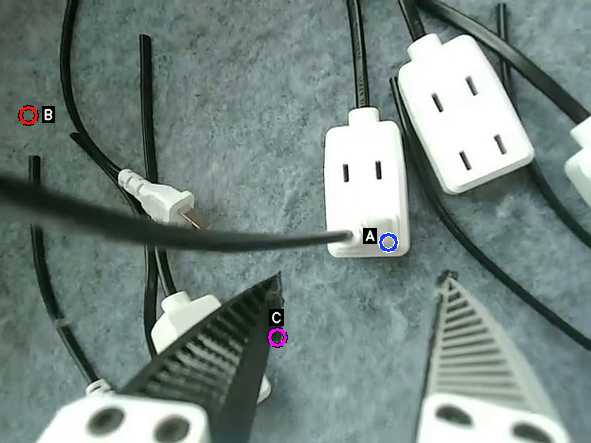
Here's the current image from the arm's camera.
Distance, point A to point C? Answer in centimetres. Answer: 5.2 cm
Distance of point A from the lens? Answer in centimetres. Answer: 14.6 cm
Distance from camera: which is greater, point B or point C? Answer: point B
